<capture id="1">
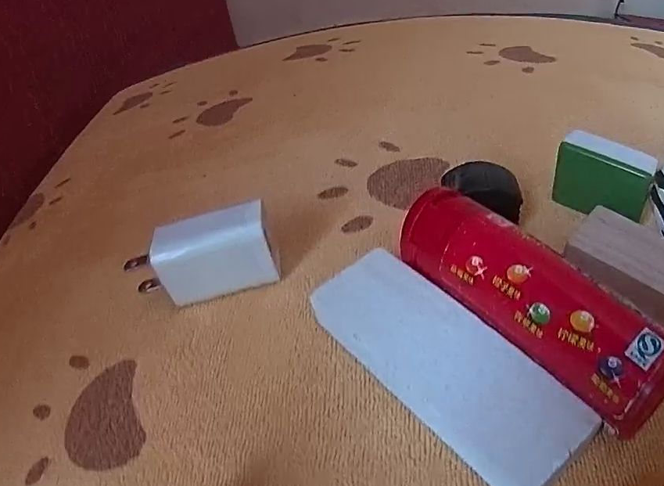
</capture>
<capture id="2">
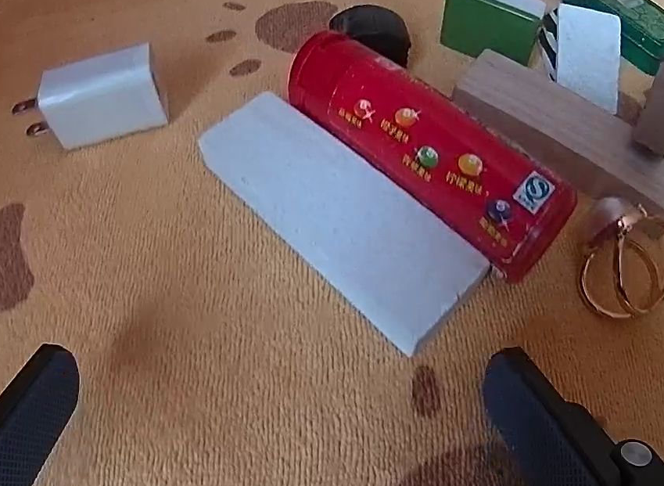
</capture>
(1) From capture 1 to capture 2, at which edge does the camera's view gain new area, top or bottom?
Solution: bottom
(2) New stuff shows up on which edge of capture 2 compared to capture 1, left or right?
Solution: right
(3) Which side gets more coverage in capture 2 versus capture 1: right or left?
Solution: right
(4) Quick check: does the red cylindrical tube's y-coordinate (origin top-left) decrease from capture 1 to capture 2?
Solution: yes
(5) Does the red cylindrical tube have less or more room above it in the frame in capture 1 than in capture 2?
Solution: more
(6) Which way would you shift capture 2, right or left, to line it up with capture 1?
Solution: right
